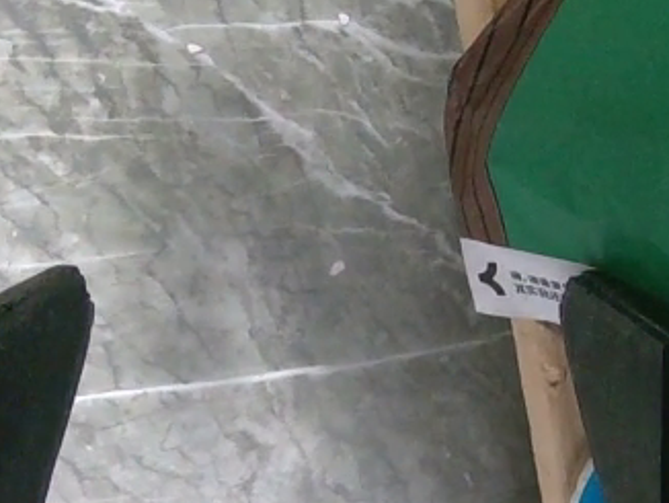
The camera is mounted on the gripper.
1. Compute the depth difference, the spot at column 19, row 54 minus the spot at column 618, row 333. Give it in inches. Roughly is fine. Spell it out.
Three inches
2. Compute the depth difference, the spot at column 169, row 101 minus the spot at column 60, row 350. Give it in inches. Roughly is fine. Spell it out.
Three inches
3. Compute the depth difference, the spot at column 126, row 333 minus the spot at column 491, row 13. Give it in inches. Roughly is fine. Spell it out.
Three inches
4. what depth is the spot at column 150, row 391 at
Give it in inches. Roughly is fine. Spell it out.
Nine inches
